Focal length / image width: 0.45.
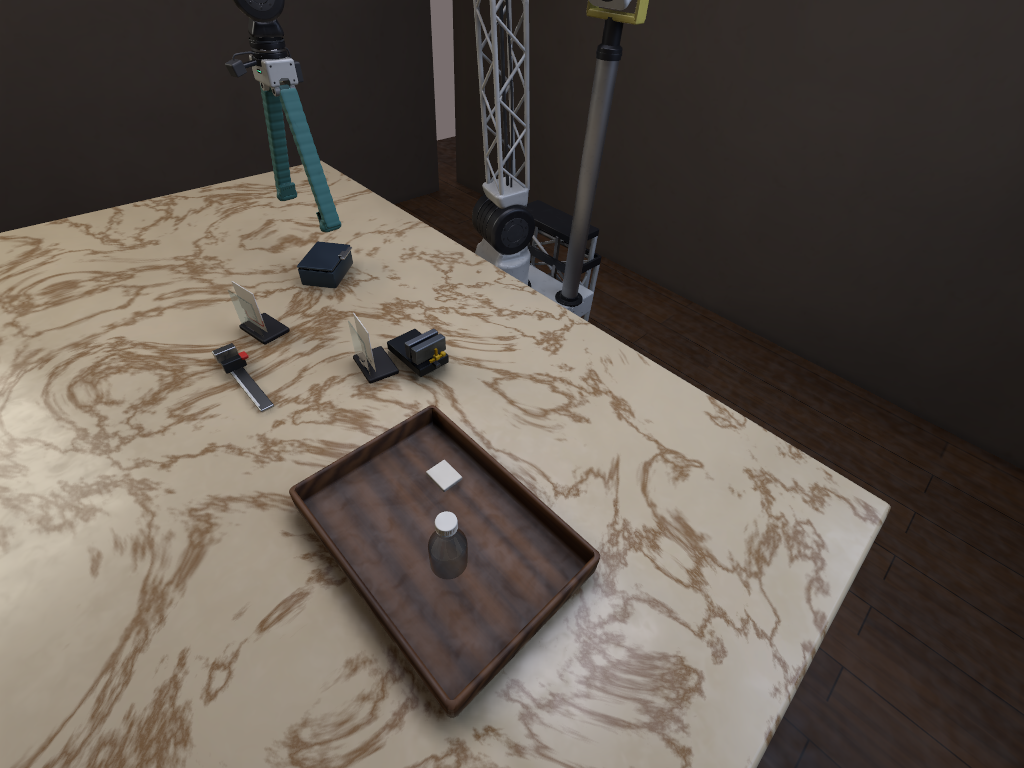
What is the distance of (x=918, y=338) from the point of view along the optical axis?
194.1cm

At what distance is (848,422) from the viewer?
202.1cm

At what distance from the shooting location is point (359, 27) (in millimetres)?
2539

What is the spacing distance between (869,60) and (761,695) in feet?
6.77

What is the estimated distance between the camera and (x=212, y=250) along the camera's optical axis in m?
1.31

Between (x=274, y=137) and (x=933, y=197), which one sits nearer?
(x=274, y=137)

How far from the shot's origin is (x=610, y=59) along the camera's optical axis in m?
1.09

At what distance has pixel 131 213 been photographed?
4.718 feet

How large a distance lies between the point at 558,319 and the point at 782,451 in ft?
1.82

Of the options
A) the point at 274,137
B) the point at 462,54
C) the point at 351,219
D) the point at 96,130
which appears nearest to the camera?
the point at 274,137

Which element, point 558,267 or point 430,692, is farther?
point 558,267

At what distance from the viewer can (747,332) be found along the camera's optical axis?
8.000ft

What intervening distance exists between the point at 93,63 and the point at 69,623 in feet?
7.66

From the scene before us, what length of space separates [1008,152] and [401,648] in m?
2.23

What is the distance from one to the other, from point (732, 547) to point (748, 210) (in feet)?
6.25

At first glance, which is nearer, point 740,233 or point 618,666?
point 618,666

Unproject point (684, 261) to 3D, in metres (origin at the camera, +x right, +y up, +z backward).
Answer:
(0.905, 0.643, -2.536)

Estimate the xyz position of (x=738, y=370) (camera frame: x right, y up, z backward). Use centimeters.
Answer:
(104.1, 6.2, -222.2)

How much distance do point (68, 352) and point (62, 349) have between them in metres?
0.02

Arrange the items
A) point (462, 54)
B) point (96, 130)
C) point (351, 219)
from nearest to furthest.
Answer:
point (351, 219)
point (96, 130)
point (462, 54)

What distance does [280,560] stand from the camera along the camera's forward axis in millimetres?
710

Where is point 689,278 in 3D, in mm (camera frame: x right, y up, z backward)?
(940, 559, -2561)

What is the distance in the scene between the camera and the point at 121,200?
87.82 inches
